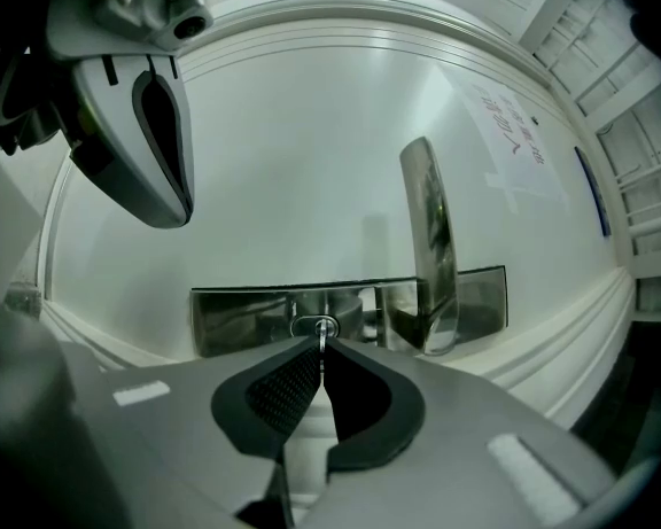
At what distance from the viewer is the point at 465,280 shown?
0.467 feet

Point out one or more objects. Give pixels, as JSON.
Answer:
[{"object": "key", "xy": [324, 333]}]

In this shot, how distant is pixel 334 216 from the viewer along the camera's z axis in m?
0.16

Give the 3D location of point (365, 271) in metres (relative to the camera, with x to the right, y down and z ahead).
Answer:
(0.031, 0.006, 0.152)

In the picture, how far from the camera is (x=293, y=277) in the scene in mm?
152

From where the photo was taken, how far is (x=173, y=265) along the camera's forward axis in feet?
0.51

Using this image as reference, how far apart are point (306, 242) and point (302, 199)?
4.4 cm

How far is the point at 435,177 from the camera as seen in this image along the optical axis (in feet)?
0.28

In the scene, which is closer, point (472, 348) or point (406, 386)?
point (406, 386)

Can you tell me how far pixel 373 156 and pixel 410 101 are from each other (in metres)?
0.13

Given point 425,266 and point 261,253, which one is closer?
point 425,266

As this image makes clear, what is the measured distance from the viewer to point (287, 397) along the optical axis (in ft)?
0.26

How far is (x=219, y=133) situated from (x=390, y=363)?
0.972 ft

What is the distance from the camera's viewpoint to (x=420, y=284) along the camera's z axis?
9.8 centimetres

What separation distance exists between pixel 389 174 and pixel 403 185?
1.8cm

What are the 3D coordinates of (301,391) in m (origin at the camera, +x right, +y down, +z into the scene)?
(-0.017, 0.075, 0.090)

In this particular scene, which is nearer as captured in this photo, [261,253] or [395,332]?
[395,332]

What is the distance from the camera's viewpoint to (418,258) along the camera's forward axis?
0.10 metres
